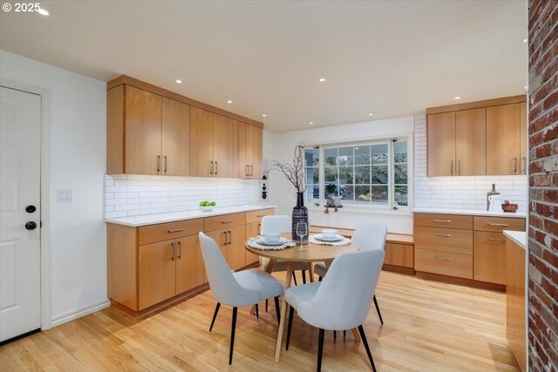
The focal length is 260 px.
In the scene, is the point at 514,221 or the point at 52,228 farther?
the point at 514,221

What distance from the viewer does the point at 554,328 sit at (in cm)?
108

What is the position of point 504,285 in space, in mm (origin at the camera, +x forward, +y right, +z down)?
(3152, 2693, 1188)

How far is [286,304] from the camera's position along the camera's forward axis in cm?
212

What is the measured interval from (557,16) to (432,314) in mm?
2530

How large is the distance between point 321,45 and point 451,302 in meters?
2.94

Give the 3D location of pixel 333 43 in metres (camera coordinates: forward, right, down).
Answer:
(2.04, 0.42, -1.10)

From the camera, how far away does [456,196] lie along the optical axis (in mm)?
3828

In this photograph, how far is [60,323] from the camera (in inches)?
95.7

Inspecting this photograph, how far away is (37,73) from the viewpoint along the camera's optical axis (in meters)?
2.33

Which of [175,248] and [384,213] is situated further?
[384,213]

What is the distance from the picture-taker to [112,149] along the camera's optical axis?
2.74 metres

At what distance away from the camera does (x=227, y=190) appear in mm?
4355

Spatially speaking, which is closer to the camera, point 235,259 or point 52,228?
point 52,228

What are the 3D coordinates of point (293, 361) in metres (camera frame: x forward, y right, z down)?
(1.91, 0.10, 1.28)

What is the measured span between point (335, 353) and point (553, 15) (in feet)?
7.55

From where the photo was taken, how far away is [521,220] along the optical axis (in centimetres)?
305

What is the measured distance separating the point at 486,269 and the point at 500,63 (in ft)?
7.68

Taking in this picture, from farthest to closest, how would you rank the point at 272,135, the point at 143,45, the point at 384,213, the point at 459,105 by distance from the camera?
the point at 272,135, the point at 384,213, the point at 459,105, the point at 143,45

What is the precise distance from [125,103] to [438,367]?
3492 millimetres

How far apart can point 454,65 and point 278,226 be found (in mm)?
2399

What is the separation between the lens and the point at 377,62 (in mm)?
2344

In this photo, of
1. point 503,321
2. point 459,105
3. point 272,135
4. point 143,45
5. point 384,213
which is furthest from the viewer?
point 272,135
